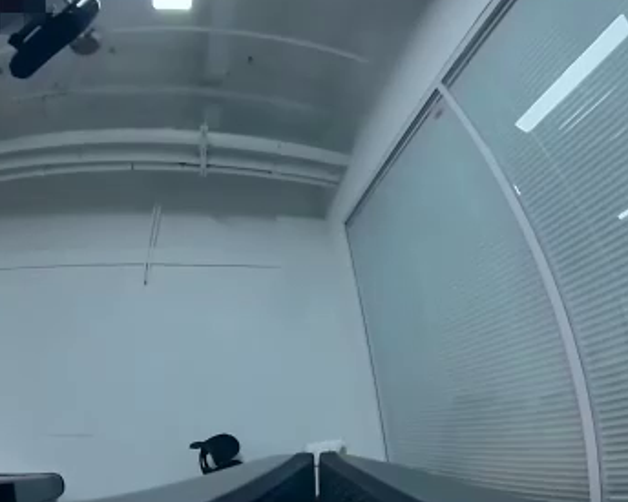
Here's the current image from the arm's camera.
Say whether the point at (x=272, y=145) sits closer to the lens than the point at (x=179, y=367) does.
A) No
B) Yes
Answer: A
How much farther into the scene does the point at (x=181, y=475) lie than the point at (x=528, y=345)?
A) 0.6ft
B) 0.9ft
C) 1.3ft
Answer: C
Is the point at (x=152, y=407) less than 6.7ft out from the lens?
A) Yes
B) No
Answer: A
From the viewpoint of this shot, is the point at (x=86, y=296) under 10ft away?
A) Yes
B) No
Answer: A
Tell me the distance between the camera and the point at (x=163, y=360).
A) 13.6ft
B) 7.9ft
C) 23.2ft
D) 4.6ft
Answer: D
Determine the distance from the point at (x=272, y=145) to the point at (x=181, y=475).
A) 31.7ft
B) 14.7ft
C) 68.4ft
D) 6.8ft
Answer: D
